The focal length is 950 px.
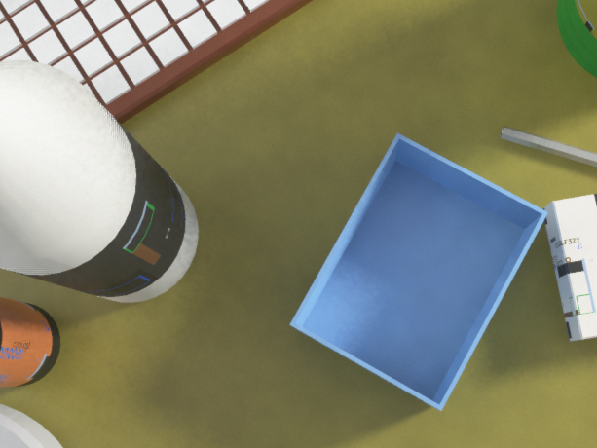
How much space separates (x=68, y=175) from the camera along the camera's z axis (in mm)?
321

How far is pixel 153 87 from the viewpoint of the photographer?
0.525m

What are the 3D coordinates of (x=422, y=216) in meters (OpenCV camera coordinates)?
(0.067, -0.004, 0.516)

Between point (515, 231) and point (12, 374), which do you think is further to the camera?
point (515, 231)

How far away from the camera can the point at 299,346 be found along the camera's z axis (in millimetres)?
512

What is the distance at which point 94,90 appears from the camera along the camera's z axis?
527 mm

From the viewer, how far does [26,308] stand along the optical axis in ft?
1.607

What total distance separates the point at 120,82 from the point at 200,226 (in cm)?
9.1

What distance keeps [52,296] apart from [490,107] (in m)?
0.264

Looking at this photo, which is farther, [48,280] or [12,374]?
[12,374]

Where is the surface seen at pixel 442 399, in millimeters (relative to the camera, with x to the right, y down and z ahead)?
(68, 83, 452)

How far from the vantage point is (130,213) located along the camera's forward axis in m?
0.378

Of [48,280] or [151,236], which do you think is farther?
[151,236]

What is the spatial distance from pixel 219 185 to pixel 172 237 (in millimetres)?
76

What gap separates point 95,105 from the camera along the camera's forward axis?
1.124 feet

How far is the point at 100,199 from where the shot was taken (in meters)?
0.338

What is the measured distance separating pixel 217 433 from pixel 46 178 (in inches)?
9.27
